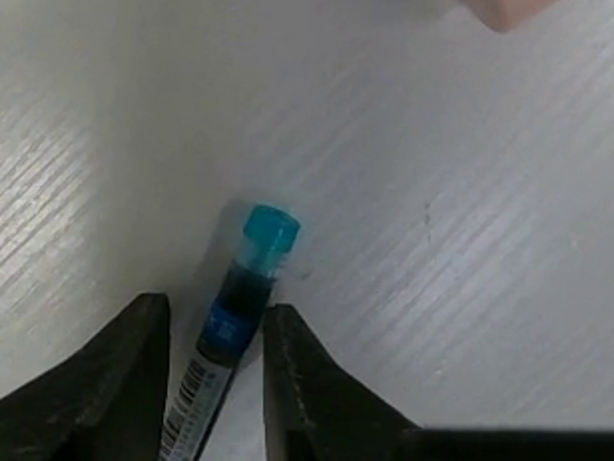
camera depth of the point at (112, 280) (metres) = 0.147
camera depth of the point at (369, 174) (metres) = 0.147
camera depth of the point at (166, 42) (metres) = 0.134
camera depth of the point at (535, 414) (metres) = 0.169
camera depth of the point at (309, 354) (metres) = 0.112
